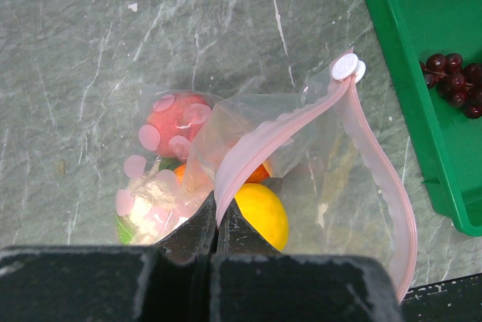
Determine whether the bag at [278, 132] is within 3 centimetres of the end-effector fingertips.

nope

